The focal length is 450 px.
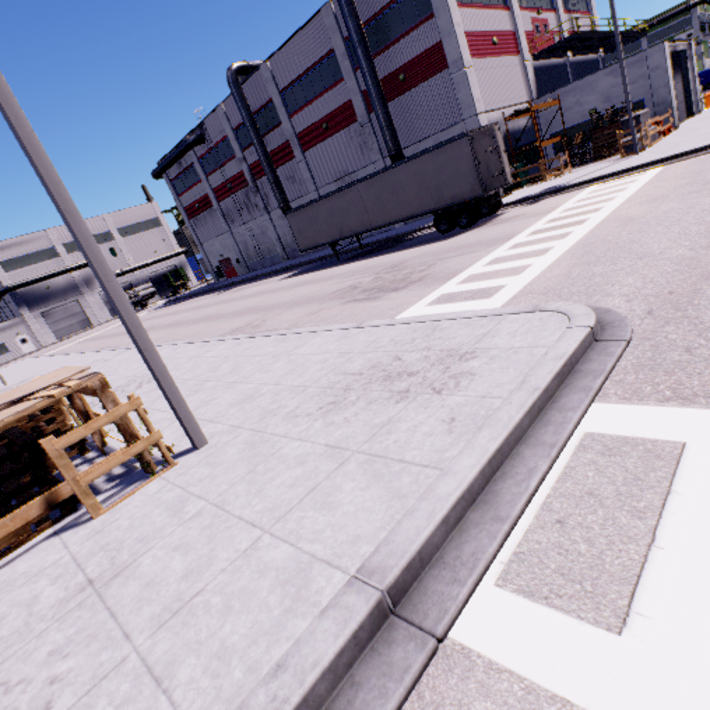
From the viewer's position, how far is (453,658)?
2.75 meters

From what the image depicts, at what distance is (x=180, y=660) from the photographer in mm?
3285

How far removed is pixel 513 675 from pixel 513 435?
2126mm

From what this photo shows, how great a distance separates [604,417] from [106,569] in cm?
526

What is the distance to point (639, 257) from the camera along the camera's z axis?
26.6 ft

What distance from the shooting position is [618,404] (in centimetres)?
436

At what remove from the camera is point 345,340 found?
949 centimetres

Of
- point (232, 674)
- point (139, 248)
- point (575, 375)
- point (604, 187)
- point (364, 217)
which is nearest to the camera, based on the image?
point (232, 674)

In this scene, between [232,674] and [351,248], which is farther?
[351,248]

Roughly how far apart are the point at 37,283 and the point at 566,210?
73653 mm

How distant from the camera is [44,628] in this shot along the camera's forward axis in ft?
14.1

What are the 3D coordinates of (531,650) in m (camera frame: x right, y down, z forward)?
(1.05, 1.75, 2.60)

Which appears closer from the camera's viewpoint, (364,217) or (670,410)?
(670,410)

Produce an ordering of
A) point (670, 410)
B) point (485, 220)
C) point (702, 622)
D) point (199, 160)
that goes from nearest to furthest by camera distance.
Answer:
point (702, 622), point (670, 410), point (485, 220), point (199, 160)

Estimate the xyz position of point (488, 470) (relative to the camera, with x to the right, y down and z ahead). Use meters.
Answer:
(1.21, 1.03, 3.96)

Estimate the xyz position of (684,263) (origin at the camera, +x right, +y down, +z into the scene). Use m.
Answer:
(5.49, -1.53, 7.03)

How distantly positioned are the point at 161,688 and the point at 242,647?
1.87ft

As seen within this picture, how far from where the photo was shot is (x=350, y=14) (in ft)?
87.2

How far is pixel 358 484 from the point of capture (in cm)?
441

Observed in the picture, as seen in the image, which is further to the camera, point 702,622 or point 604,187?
point 604,187

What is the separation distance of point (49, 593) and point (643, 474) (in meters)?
5.75

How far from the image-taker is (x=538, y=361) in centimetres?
524

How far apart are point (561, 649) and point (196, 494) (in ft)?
14.3
